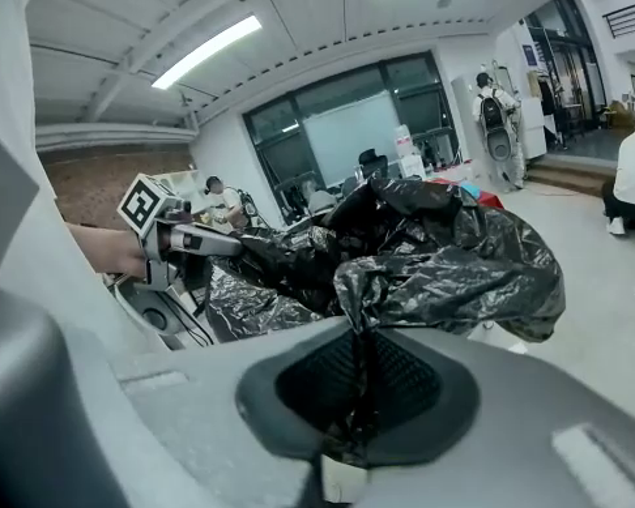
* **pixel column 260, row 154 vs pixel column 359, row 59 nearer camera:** pixel column 359, row 59
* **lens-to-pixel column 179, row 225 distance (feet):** 0.9
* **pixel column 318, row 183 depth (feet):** 11.3
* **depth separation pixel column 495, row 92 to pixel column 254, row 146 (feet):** 6.6
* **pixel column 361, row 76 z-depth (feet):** 8.3
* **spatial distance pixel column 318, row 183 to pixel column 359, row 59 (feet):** 7.4
